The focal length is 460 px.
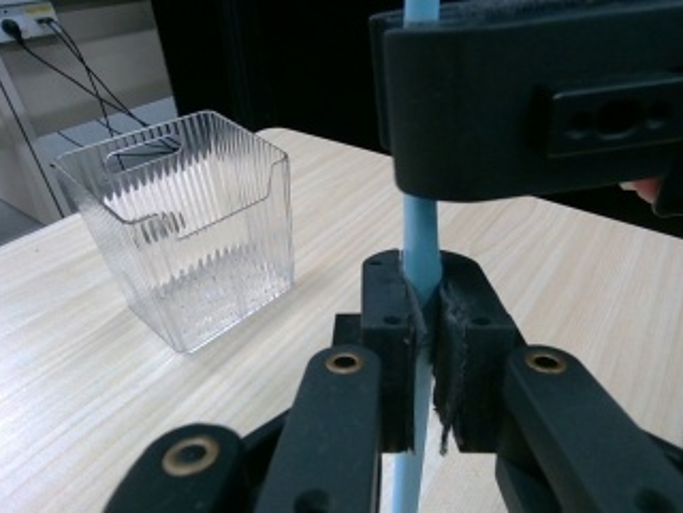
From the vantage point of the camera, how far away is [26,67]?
130.2 centimetres

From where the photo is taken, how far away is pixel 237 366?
0.981ft

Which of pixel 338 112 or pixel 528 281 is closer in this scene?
pixel 528 281

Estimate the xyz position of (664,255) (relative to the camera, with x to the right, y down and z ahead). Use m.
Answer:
(0.275, -0.001, 0.370)

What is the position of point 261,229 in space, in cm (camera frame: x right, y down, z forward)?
(-5.1, -1.7, 30.5)

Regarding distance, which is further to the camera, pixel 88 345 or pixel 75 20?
pixel 75 20

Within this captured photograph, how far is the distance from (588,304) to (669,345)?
5.7 centimetres

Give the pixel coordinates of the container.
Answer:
(184, 229)

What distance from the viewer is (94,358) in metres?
0.31

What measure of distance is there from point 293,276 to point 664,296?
28.2 cm

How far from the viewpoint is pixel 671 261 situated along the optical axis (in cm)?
36.3

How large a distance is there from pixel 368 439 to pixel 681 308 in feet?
1.19

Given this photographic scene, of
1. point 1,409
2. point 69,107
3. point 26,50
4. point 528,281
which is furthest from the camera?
point 69,107

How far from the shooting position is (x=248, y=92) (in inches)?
48.06

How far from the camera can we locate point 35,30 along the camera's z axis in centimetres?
128.6

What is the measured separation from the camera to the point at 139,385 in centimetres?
29.1

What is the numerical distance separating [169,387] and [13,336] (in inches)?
4.96

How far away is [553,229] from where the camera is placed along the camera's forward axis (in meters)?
0.41
